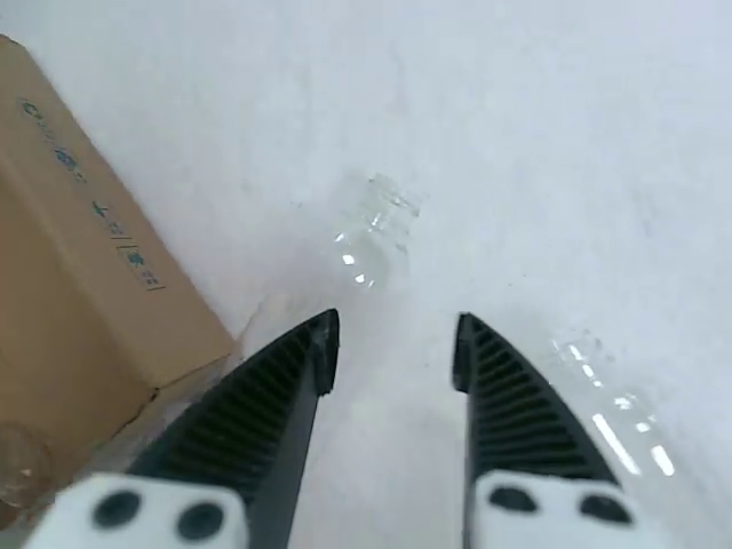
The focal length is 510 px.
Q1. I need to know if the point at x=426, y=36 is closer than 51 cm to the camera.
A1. yes

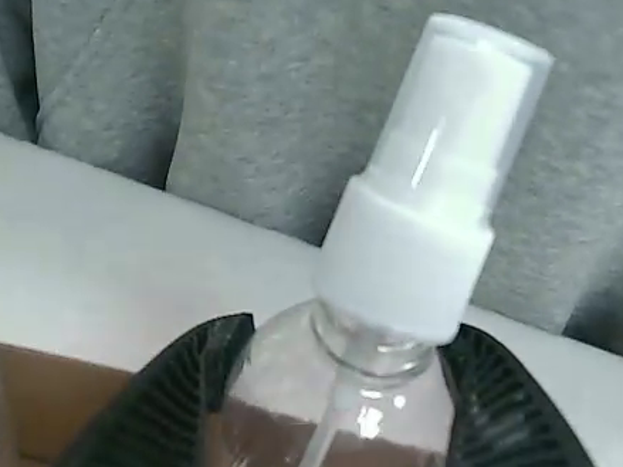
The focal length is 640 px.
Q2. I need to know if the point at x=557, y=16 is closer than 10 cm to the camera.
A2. no

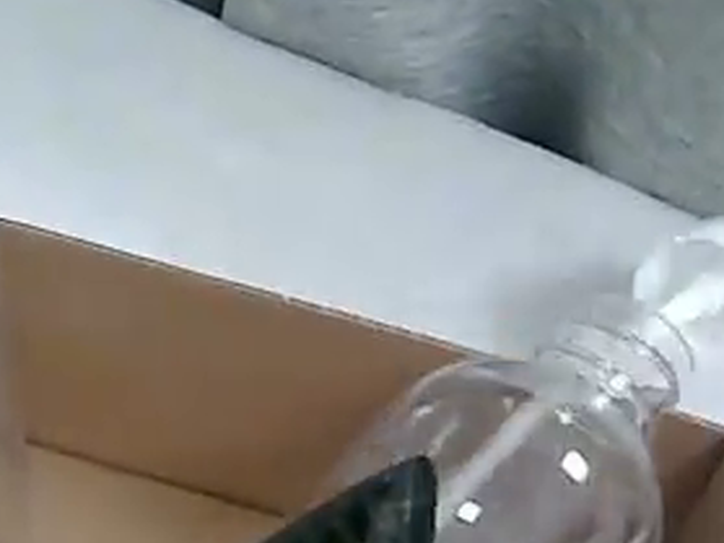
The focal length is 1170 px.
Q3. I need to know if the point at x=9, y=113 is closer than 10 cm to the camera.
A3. no

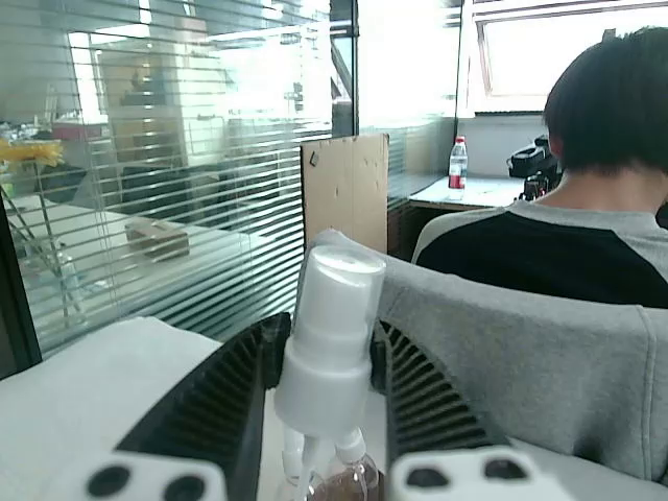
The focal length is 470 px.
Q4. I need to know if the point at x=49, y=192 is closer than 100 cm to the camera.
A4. yes

